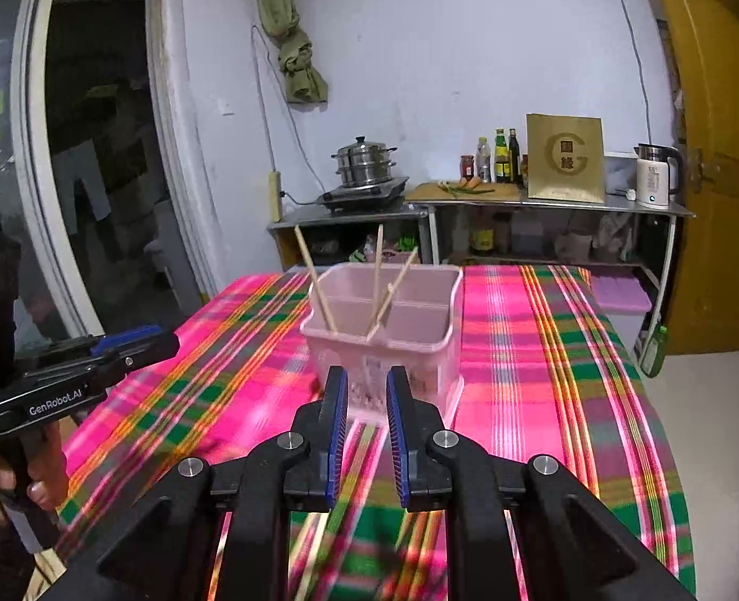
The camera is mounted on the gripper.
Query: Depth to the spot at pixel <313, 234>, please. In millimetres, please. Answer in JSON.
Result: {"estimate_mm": 1525}
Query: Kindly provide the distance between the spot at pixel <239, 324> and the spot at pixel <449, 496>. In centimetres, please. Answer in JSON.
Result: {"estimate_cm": 56.3}
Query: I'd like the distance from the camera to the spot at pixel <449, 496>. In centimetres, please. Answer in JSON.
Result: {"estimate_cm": 6.4}
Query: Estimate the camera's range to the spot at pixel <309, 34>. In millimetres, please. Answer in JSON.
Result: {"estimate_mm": 1306}
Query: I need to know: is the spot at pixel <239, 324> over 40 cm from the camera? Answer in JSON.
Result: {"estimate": true}
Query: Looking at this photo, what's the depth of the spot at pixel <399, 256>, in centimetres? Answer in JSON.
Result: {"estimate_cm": 128.6}
